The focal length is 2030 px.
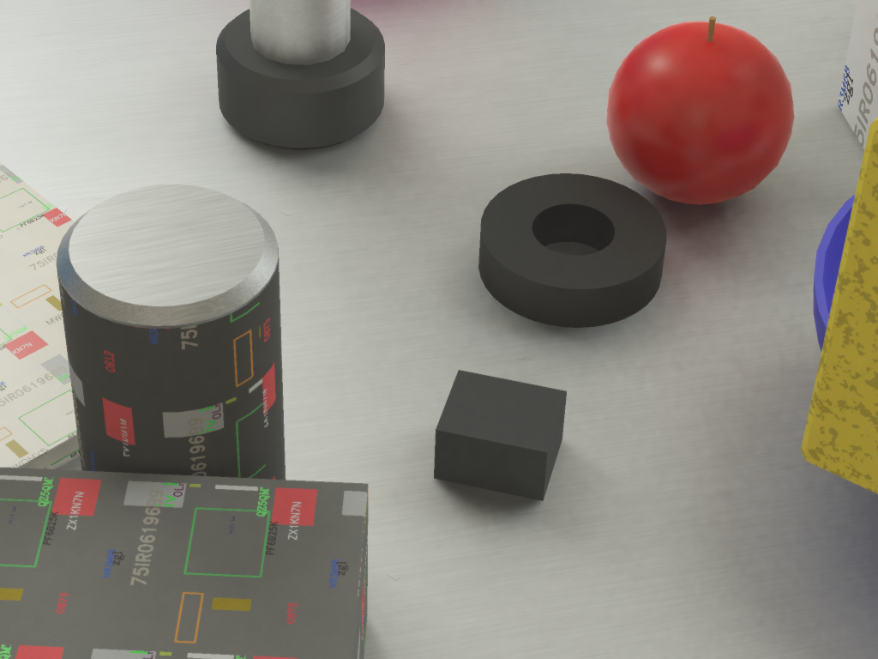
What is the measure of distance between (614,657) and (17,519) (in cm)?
19.3

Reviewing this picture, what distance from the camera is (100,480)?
613 mm

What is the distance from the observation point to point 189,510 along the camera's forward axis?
23.79 inches

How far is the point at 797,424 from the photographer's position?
2.395ft

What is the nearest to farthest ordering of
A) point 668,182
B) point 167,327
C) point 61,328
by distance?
point 167,327 < point 61,328 < point 668,182

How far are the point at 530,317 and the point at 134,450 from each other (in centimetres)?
20.2

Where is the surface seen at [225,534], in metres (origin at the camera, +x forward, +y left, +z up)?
(0.598, 0.063, -0.060)

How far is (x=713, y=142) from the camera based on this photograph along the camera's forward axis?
0.781 metres

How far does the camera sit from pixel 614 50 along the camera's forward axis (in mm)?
910

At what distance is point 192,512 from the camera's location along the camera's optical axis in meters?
0.604

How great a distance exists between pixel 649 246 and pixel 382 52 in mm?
152

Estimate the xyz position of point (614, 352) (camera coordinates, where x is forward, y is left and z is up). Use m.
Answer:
(0.757, -0.065, -0.008)

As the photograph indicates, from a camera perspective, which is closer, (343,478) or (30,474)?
(30,474)

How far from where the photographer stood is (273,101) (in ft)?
2.715

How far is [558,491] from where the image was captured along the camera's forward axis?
2.301ft

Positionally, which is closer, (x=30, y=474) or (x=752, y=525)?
(x=30, y=474)

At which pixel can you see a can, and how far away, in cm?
[174,335], 58.4 cm

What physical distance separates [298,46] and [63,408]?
19.8 cm
